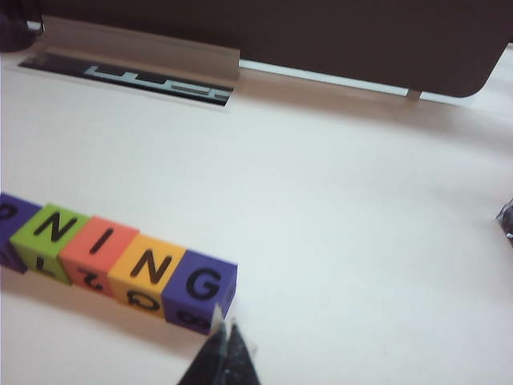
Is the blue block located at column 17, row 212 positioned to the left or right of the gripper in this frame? left
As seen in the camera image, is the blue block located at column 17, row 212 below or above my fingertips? above
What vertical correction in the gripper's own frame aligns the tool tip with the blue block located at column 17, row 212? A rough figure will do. down by 0.12 m
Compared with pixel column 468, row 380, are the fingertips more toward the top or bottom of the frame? top
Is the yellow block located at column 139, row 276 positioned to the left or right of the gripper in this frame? left
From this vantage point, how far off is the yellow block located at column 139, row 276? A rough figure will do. 0.31 m
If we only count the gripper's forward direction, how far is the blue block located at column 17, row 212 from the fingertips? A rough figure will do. 0.22 m
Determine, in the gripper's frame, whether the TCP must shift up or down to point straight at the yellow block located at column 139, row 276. down
